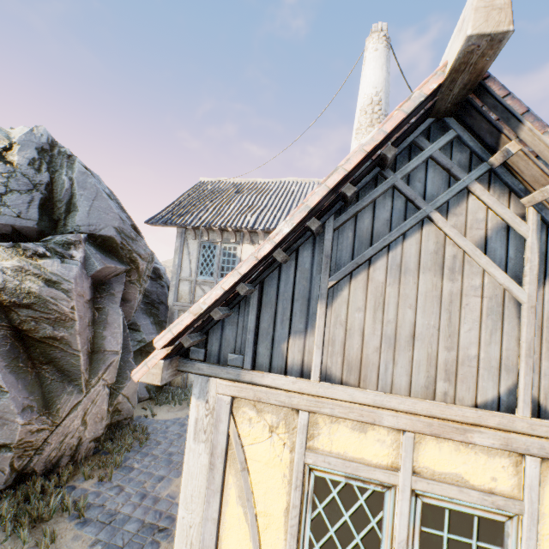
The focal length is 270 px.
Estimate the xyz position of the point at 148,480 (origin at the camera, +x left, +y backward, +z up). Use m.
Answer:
(2.43, -5.30, -3.98)

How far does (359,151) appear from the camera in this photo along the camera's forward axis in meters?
2.07

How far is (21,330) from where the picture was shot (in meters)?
5.02

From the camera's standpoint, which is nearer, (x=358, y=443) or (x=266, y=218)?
(x=358, y=443)

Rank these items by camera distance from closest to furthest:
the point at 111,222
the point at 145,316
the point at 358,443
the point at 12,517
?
the point at 358,443, the point at 12,517, the point at 111,222, the point at 145,316

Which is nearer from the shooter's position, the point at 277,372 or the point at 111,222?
the point at 277,372

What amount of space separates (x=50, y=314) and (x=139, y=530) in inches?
155

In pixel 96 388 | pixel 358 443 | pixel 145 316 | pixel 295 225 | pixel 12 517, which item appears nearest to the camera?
pixel 295 225

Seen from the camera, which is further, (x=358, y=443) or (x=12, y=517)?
(x=12, y=517)

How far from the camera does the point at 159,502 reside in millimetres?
4820

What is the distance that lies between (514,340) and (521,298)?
34cm

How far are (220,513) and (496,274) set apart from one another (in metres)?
3.20

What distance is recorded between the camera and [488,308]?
2242 mm

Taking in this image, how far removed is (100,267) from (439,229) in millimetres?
6390

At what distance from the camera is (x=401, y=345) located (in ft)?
7.75

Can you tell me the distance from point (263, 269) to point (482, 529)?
105 inches

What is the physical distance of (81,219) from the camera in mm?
6211

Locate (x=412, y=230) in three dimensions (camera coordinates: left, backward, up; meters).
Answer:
(-1.21, -2.41, 0.39)

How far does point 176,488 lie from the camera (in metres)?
5.18

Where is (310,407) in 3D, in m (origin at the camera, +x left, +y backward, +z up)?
(-0.31, -2.41, -1.17)

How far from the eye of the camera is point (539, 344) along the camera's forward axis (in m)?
2.15

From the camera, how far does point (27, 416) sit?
4.59 m

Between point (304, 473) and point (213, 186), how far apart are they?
1185 cm
